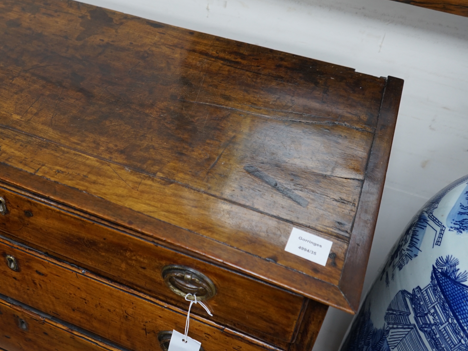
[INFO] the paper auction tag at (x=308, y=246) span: 0.052m
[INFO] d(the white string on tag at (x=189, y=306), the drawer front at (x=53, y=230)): 0.210m
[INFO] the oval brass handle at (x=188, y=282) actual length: 0.075m
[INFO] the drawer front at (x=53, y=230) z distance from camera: 1.097m
